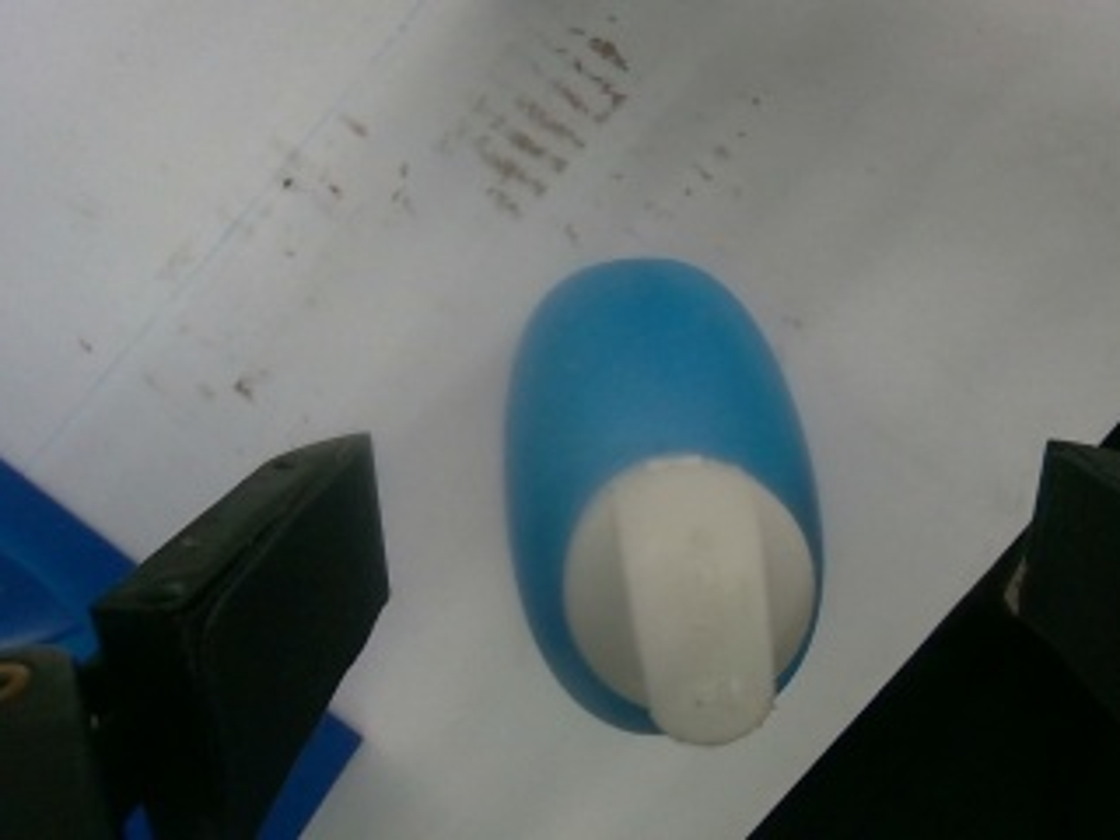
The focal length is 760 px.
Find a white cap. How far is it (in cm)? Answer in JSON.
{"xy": [691, 586], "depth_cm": 9.0}
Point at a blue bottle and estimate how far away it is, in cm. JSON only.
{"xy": [666, 530], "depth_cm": 9.3}
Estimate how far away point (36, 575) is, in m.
0.237
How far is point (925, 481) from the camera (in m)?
0.293
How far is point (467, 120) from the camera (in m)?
0.275
